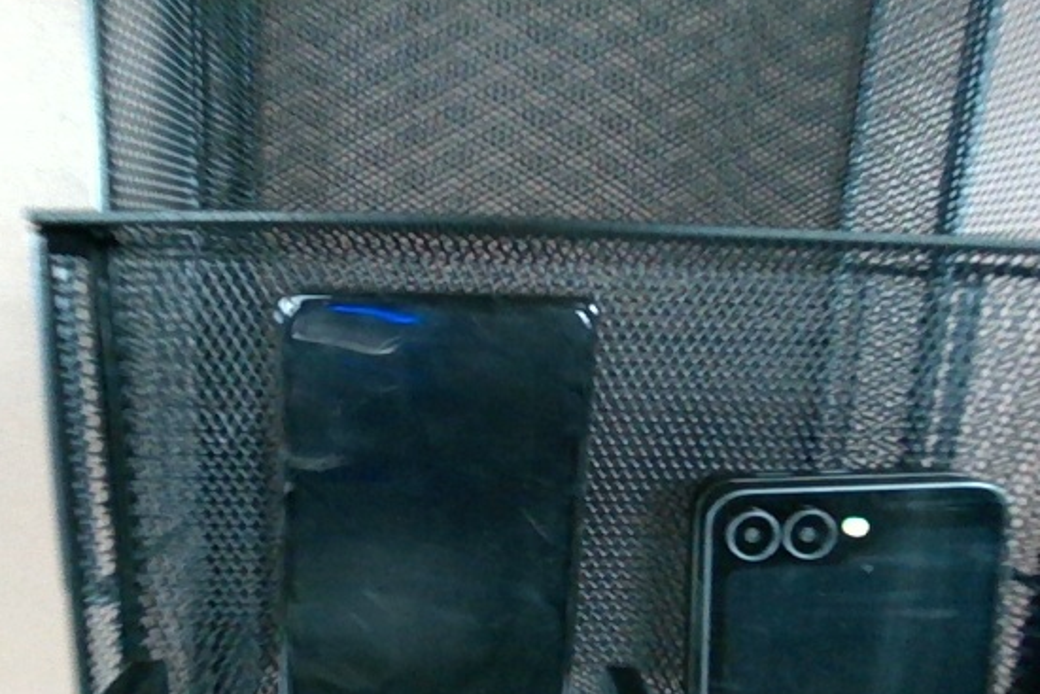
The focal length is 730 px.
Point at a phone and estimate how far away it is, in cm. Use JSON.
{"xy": [844, 589], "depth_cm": 17.2}
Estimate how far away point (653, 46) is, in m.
0.28
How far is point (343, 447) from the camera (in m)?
0.16
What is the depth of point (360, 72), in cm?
27.7
